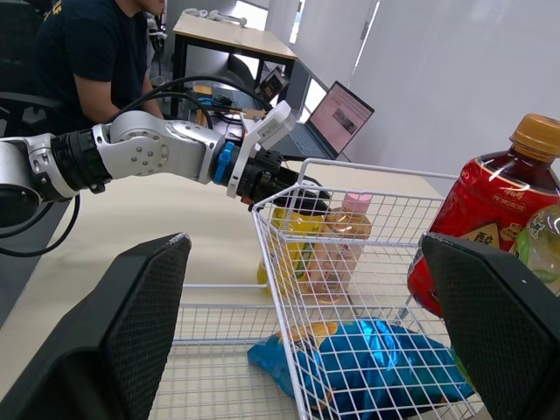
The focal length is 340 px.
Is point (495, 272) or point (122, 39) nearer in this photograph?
point (495, 272)

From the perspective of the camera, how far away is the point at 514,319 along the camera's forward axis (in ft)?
0.21

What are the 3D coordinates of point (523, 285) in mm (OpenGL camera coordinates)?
(48, -15, -67)

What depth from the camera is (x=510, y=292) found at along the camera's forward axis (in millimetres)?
66

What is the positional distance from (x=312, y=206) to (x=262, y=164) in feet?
0.22

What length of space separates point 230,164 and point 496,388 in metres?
0.32

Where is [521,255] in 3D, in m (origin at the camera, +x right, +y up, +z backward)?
(0.136, -0.024, -0.190)

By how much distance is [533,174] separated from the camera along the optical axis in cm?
20.5

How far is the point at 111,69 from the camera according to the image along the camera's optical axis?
970 mm

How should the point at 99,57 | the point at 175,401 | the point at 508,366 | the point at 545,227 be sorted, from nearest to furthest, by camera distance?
the point at 508,366, the point at 545,227, the point at 175,401, the point at 99,57

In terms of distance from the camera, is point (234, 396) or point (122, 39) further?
point (122, 39)

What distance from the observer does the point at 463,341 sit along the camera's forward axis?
3.19 inches

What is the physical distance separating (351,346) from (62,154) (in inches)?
12.31

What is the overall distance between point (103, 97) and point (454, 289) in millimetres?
1111

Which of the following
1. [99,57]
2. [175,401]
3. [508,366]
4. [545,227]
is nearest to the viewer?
[508,366]

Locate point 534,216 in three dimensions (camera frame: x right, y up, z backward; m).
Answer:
(0.144, -0.003, -0.191)

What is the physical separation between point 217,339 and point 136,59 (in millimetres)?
1022

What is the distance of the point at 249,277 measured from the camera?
17.85 inches

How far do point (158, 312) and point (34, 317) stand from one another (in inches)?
14.03

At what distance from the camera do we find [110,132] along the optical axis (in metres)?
0.34

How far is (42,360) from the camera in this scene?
5.5 cm

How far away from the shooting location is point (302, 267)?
0.39 m

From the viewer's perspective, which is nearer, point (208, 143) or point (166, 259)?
point (166, 259)
